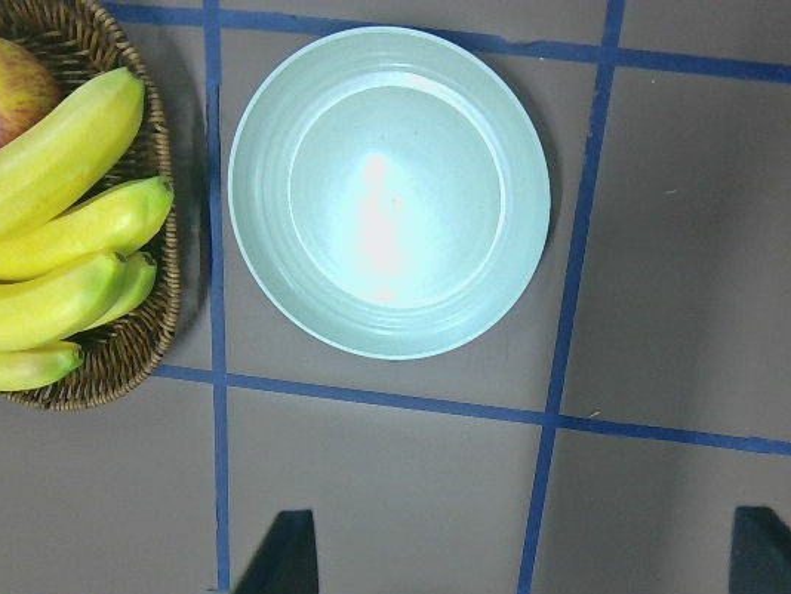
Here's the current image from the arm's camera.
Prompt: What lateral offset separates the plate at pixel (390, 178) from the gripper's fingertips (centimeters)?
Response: From here, 6.9 cm left.

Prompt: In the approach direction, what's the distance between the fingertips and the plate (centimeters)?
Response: Close to 29.3 cm.

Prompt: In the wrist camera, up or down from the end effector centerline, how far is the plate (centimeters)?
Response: 8.8 cm up in the tool frame.

